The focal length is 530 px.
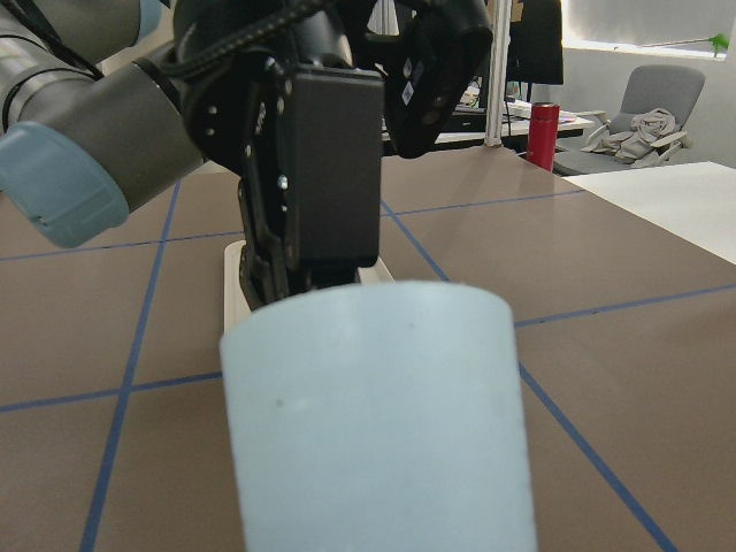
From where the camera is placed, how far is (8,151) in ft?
0.969

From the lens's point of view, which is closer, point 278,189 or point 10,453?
point 278,189

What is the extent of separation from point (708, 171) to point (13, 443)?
1.648 m

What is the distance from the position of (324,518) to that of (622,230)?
855 millimetres

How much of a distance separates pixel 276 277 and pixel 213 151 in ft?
0.253

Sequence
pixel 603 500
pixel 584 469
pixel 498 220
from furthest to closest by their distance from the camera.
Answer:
pixel 498 220, pixel 584 469, pixel 603 500

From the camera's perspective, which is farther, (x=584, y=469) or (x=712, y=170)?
(x=712, y=170)

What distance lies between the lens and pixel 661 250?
79.4 cm

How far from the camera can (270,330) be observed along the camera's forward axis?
147mm

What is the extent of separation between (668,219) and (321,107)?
1.190 meters

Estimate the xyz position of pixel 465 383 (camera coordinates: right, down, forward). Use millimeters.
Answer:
(26, 30, 144)

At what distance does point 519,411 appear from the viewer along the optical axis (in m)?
0.159

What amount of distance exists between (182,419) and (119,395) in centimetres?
8.5

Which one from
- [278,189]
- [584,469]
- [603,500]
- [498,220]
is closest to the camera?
[278,189]

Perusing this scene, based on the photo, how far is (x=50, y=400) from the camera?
0.532 m

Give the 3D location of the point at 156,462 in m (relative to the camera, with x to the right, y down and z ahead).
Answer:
(-0.181, 0.161, 0.453)

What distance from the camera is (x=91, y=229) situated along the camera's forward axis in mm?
323

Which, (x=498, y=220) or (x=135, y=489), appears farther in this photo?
(x=498, y=220)

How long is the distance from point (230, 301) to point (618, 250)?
56.9cm

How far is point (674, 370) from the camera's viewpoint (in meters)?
0.538

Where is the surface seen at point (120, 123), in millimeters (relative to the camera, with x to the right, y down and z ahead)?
(-145, -88, 309)

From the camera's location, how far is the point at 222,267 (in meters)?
0.794

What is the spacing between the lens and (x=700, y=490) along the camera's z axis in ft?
1.337
